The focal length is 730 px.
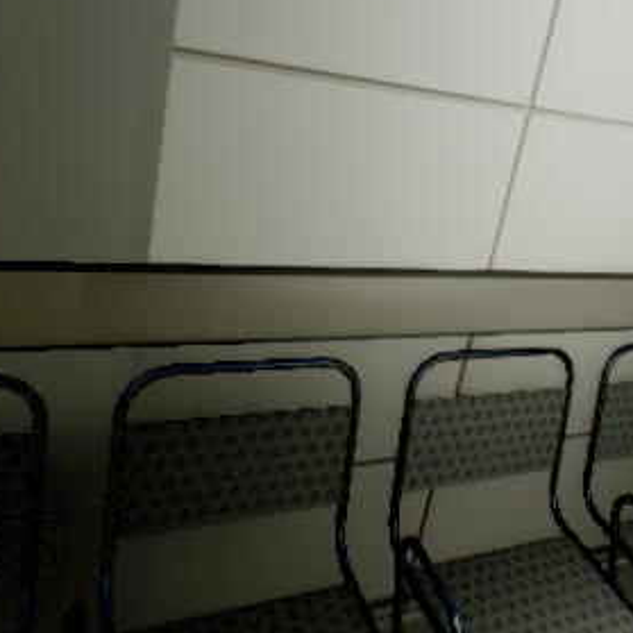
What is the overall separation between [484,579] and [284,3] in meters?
1.45

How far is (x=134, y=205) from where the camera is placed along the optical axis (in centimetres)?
148

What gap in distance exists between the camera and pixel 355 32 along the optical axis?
1.46 meters

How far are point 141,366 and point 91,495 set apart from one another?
0.99 ft

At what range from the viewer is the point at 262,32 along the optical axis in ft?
4.63

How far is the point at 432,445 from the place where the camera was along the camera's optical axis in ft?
6.38

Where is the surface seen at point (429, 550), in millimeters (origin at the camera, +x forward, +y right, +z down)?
(2271, 358, 692)

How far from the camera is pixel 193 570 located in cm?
200

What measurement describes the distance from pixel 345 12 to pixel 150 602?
148 centimetres

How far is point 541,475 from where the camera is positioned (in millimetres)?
2293

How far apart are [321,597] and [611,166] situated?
50.5 inches

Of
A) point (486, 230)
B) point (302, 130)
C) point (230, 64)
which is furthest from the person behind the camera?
point (486, 230)

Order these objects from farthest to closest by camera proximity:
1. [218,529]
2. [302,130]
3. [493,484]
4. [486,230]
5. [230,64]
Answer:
[493,484], [218,529], [486,230], [302,130], [230,64]

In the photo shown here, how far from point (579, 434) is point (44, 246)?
1632 millimetres

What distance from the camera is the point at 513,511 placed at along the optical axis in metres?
2.33

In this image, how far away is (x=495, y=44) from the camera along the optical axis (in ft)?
5.10

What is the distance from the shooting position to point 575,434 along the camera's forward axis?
226 cm

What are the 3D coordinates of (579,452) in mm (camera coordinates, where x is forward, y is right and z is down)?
(2308, 857, 441)

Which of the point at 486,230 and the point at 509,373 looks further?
the point at 509,373

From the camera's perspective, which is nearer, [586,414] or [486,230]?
[486,230]

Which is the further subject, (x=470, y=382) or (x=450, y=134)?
(x=470, y=382)

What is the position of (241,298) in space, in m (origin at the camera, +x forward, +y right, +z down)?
(1.62, -0.15, -0.05)

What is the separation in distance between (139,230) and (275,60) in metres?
0.42
